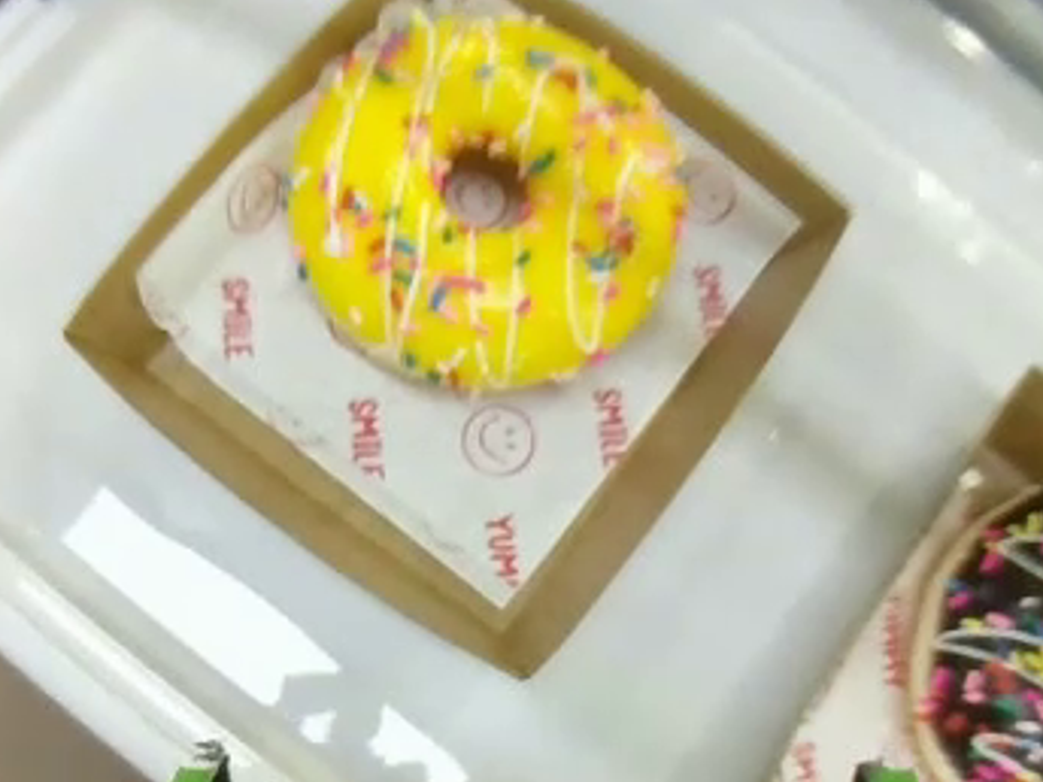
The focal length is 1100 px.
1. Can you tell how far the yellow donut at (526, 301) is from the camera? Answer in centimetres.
24.1 centimetres
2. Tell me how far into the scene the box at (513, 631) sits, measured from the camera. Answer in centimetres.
24.7 centimetres
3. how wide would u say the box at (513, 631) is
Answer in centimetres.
13.5 centimetres
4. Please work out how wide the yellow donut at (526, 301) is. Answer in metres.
0.090 metres
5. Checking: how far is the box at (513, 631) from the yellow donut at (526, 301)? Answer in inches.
2.9 inches
